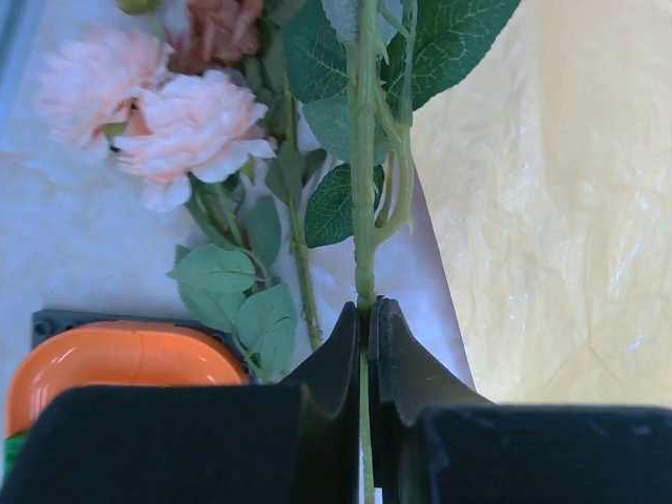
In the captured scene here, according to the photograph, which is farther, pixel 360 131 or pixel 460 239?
pixel 460 239

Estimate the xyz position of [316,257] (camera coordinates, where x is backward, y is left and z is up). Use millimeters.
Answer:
(-273, 11, -3)

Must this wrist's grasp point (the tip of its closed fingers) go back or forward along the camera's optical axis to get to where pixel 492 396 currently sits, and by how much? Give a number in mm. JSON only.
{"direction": "back", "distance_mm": 116}

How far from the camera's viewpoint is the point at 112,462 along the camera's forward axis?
0.03m

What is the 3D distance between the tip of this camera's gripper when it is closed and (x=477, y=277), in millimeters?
145

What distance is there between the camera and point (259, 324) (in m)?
0.25

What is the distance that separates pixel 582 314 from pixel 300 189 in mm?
191

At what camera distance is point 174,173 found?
20.9cm

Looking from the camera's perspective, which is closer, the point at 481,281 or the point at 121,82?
the point at 121,82

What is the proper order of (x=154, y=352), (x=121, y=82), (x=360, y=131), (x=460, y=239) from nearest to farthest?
(x=360, y=131)
(x=121, y=82)
(x=154, y=352)
(x=460, y=239)

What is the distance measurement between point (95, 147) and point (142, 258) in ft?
0.23

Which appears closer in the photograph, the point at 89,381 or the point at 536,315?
the point at 89,381

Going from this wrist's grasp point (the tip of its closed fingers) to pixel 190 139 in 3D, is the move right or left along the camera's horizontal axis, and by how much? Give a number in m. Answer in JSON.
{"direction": "left", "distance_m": 0.075}

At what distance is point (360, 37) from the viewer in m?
0.10

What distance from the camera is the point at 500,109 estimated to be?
0.26 m

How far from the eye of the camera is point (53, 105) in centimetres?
22.2

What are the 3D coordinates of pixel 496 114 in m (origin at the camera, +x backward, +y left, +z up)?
(-0.260, -0.094, 0.081)

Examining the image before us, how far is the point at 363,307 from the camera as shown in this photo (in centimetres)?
13.5

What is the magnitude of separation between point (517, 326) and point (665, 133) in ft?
0.47

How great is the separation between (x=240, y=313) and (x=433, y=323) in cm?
11.5

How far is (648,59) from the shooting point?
0.24m

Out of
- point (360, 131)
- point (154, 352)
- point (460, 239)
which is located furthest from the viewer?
point (460, 239)

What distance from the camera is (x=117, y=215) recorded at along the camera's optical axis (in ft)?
0.89

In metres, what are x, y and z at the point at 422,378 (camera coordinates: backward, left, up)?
(-0.083, -0.016, -0.024)

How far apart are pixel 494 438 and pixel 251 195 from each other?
9.76 inches

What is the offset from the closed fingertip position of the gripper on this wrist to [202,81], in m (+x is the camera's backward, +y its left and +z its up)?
(-0.059, 0.072, 0.096)

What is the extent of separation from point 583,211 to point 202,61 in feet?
0.76
